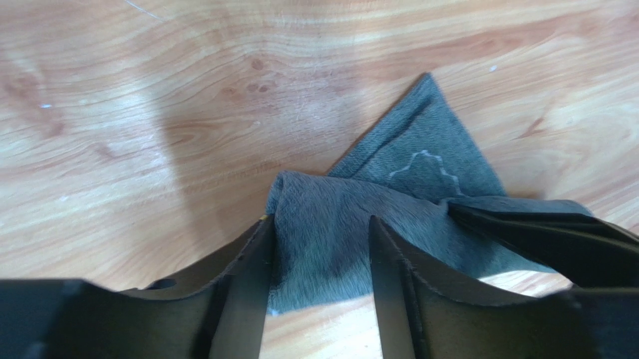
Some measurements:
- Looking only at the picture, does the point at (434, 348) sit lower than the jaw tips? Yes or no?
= Yes.
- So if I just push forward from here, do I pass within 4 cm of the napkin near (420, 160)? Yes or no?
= No.
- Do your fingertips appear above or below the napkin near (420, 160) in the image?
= Below.
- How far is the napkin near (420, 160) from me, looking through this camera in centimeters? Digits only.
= 19.7
